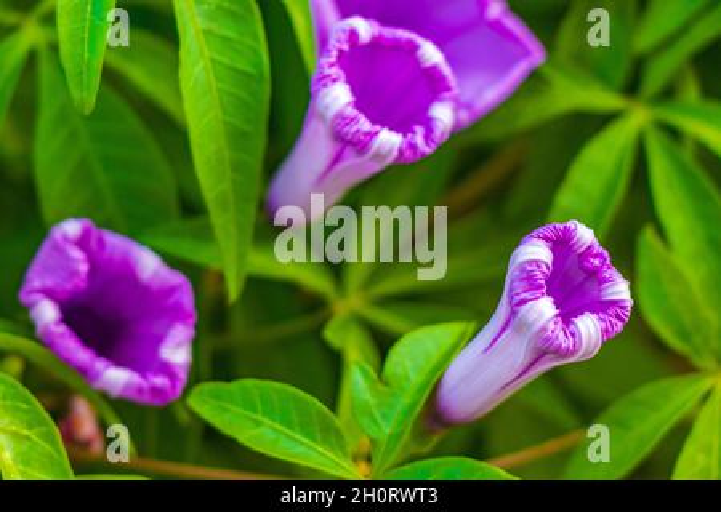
longest dimension the green leaf at x=258, y=256
Measure in cm.
roughly 4.1cm
How far does the camera sit from the green leaf at x=258, y=256? Measure in cm.
roughly 43.6cm
Measure the width of the flower tube at x=537, y=320 from the image. Measure in cm.
roughly 1.9cm
please estimate depth for the flower tube at x=537, y=320
Measure in cm.
roughly 37.3cm
